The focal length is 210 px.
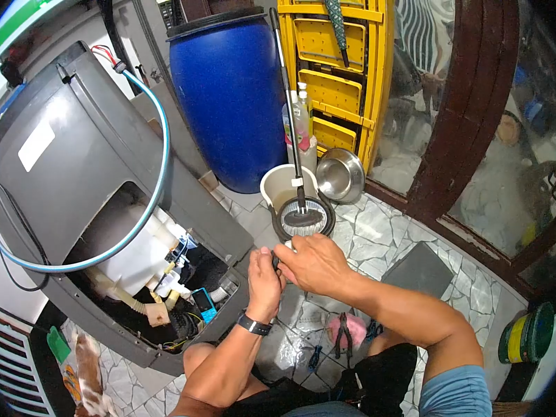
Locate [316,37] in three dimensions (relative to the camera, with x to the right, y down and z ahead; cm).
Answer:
(16.5, -68.9, 64.6)

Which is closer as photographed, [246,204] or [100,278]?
[100,278]

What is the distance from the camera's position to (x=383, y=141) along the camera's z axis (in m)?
1.298

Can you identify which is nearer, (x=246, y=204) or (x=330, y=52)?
(x=330, y=52)

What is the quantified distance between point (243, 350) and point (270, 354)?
558mm

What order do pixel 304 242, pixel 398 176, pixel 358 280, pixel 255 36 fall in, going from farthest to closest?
1. pixel 398 176
2. pixel 255 36
3. pixel 304 242
4. pixel 358 280

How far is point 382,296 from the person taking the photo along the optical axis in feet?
0.946

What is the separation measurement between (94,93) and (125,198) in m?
0.277

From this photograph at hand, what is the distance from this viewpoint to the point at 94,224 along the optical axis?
1.298 feet

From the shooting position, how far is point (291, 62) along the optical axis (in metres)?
0.816

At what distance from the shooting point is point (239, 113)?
809mm

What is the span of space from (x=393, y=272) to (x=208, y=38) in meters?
1.240

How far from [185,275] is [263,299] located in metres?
0.459

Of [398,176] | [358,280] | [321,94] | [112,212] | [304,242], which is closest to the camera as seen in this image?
[358,280]

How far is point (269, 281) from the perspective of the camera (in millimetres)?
346

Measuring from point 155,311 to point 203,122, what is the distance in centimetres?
74.0

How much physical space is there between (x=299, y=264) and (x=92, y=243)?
0.501 m

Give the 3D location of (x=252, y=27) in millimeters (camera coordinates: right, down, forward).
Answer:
(-87, -678, 584)

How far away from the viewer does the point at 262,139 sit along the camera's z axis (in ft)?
3.095

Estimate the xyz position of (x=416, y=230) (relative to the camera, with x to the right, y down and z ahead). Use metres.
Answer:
(0.746, 0.121, 0.972)

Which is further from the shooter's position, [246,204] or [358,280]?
[246,204]

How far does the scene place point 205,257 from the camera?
0.893 metres

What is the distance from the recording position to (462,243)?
0.853 metres
